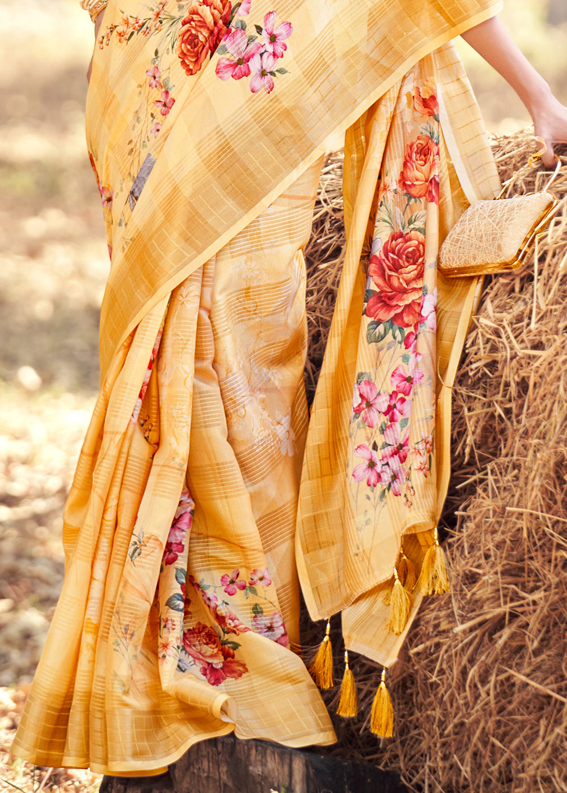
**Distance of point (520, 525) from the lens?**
I'd say 144.9 centimeters.

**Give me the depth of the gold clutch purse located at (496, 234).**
The depth is 152.0 centimeters.

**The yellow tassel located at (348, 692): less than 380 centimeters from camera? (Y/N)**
Y

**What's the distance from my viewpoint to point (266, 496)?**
The camera is 166.3 centimeters from point (266, 496).

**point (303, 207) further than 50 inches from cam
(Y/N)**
Y

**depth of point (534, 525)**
Roughly 143.9 centimeters.

